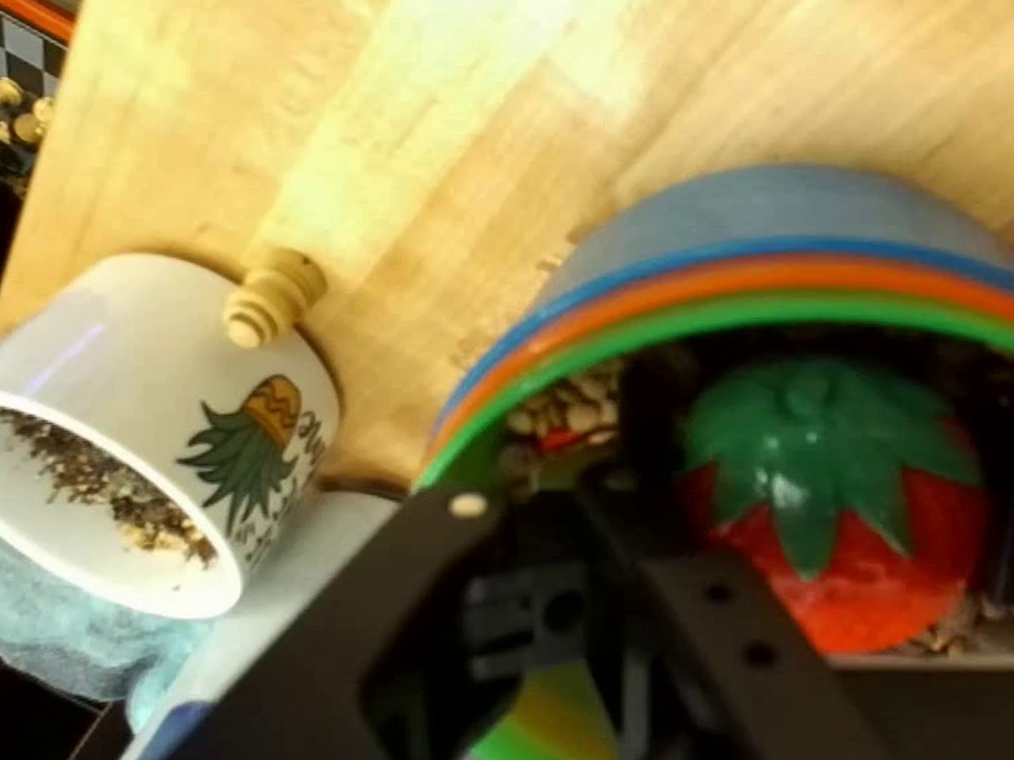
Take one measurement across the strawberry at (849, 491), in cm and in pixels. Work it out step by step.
True size: about 4.7 cm
Edges: (731, 370), (958, 604)
Size in the image = sqrt((958 - 731)^2 + (604 - 370)^2) = 326 px
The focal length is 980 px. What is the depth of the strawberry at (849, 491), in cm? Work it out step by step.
Depth = focal length * true size / size in the image = 980 * 4.7 / 326 = 14.1 cm
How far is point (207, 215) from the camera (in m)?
0.231
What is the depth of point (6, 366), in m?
0.211
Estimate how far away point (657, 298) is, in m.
0.126
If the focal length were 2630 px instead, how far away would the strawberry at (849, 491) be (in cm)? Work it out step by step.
Depth = focal length * true size / size in the image = 2630 * 4.7 / 326 = 37.9 cm
